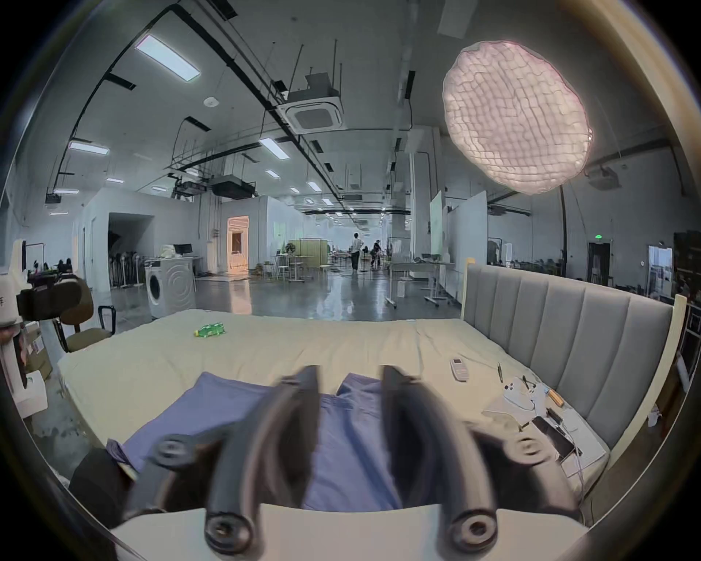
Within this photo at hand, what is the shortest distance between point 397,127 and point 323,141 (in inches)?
125.04

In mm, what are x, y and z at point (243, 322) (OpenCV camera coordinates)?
(-636, 246, 1110)

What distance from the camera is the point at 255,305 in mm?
3446

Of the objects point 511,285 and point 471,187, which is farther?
point 471,187

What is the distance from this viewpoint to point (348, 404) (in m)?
0.469

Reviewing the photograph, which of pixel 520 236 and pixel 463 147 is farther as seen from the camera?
pixel 520 236

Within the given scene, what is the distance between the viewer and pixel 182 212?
5.825 meters

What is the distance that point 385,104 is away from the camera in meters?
4.332

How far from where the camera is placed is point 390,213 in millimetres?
7567

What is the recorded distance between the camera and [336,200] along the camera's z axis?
25.729ft

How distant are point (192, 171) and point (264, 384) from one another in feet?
27.619

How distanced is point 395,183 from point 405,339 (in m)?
7.591

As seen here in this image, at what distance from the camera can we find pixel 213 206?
21.478ft

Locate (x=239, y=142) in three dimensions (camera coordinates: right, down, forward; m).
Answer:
(-3.751, -4.667, 5.340)

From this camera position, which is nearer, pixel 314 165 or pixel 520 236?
pixel 314 165

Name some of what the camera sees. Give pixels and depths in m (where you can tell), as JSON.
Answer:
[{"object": "shirt", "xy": [341, 447], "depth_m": 0.350}, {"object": "headboard", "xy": [577, 340]}]

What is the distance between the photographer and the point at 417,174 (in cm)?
570.5

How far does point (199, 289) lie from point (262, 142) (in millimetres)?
4004
